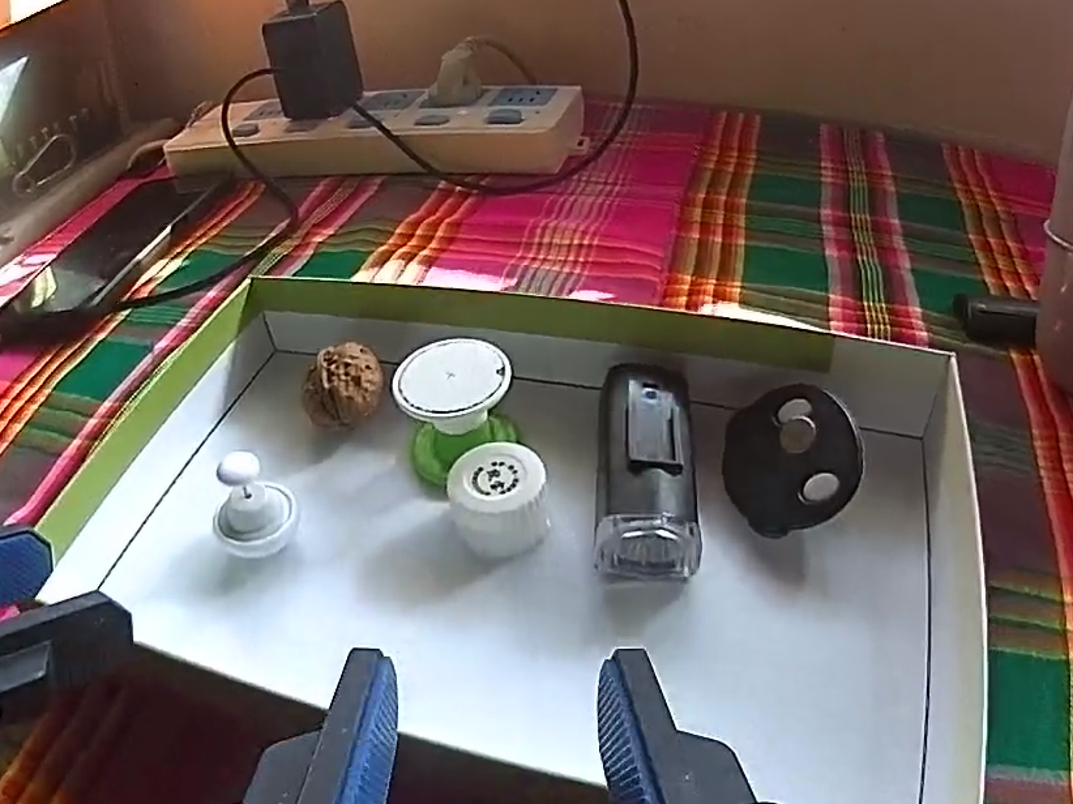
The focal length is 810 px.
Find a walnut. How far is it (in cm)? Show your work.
Pixel: (346, 383)
Endpoints: (342, 343), (342, 428)
Size in pixels = 428 - 343 = 85 px
Real size ~ 2.8 cm
Depth = focal length * real size / size in pixels = 810 * 2.8 / 85 = 26.7 cm
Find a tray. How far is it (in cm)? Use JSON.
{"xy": [832, 654], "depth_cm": 18.6}
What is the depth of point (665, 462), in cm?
20.7
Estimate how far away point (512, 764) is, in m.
0.143
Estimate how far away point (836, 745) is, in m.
0.168
